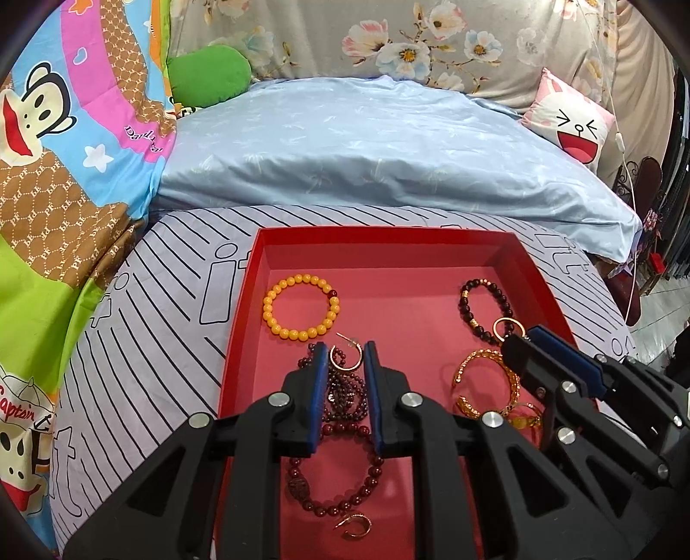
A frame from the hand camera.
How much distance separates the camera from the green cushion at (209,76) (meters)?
0.622 meters
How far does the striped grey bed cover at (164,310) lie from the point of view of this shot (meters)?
0.210 meters
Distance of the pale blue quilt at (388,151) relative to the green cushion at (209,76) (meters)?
0.784 meters
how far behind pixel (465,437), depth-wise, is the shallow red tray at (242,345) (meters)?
0.095 meters
